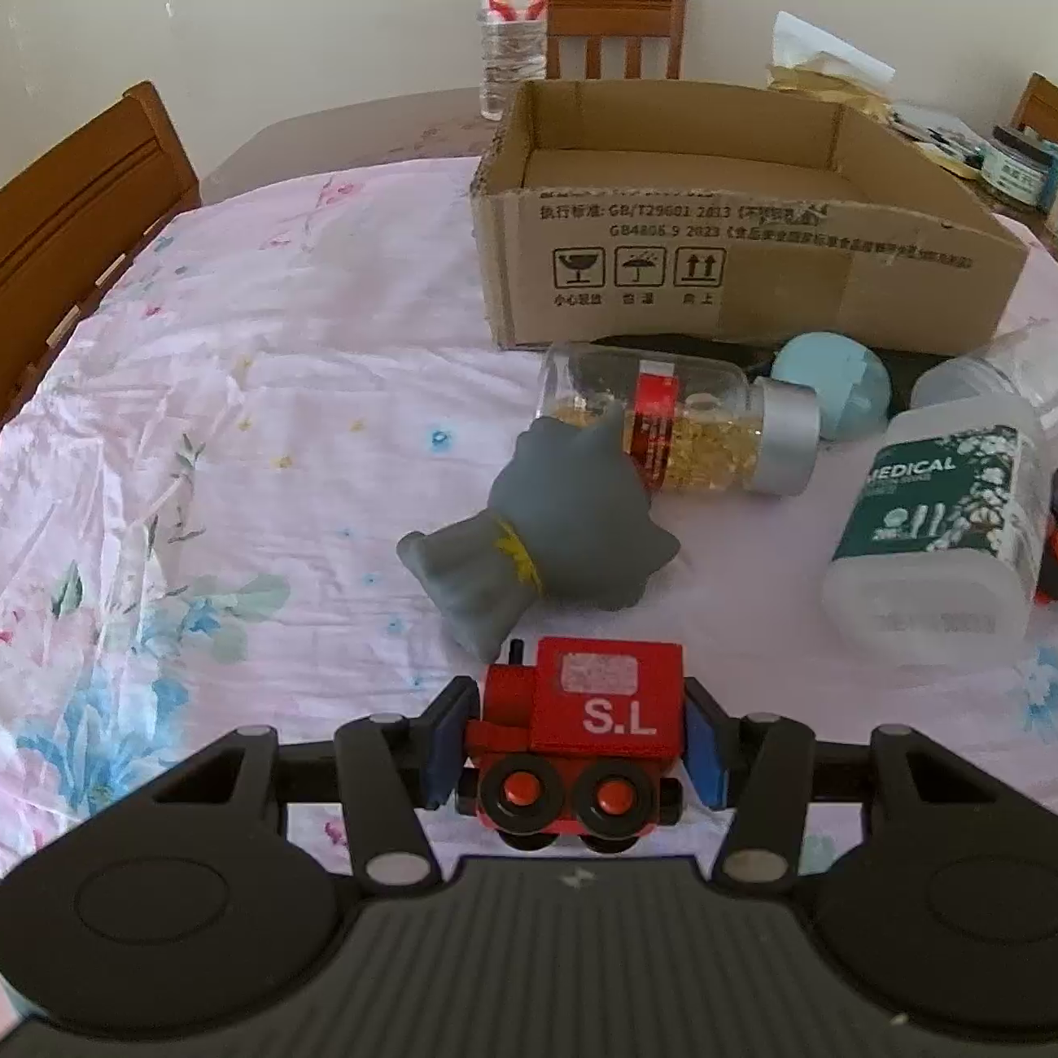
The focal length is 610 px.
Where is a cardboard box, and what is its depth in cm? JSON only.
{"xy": [635, 207], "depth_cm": 19.7}
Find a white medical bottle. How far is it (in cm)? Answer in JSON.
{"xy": [933, 570], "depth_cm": 13.7}
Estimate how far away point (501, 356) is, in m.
0.252
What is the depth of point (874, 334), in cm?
24.3
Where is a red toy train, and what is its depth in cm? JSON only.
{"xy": [572, 744], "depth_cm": 11.9}
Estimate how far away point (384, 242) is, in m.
0.314
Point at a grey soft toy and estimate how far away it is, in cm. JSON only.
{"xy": [567, 526], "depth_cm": 15.6}
